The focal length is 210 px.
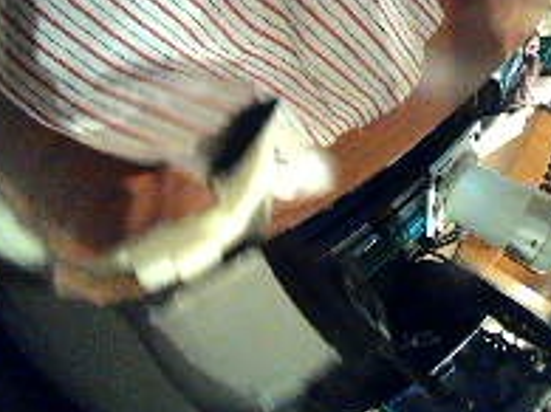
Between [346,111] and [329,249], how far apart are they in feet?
0.584

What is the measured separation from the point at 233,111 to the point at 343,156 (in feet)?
0.168

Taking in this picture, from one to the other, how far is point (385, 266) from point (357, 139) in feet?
0.965

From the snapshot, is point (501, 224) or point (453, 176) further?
point (453, 176)

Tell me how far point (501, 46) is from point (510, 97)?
0.593 meters

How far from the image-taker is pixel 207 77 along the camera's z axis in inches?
2.15

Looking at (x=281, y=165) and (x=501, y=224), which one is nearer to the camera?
(x=281, y=165)

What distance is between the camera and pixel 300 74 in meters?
0.061

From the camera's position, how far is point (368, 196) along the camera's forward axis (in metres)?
0.242

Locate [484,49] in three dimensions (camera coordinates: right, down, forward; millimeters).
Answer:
(153, -97, 77)

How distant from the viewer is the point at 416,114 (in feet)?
0.293

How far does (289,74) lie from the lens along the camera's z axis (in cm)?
6.0

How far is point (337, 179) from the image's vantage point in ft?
0.316

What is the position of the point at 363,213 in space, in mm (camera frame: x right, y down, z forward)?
(94, 12, 234)

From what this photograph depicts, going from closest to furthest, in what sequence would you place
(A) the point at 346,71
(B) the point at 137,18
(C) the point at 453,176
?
(B) the point at 137,18, (A) the point at 346,71, (C) the point at 453,176

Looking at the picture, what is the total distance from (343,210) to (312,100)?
19.7 centimetres

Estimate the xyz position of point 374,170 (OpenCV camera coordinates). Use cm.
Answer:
(5.0, -1.5, 10.3)

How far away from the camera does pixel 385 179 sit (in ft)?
0.793

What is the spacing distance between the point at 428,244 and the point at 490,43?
33.4 centimetres

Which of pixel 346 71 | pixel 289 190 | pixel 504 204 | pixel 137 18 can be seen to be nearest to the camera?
pixel 137 18

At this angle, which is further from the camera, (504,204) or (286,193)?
(504,204)

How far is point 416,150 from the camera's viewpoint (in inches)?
9.35

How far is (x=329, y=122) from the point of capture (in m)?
0.076
